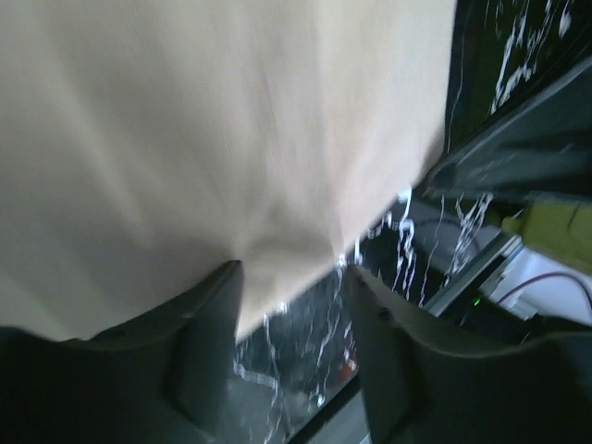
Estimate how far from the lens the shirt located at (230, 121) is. 0.11 m
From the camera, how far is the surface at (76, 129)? 0.09 m
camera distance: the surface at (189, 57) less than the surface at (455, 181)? yes
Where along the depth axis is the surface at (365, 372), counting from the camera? 0.10 m
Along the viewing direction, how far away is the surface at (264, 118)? 0.12 m
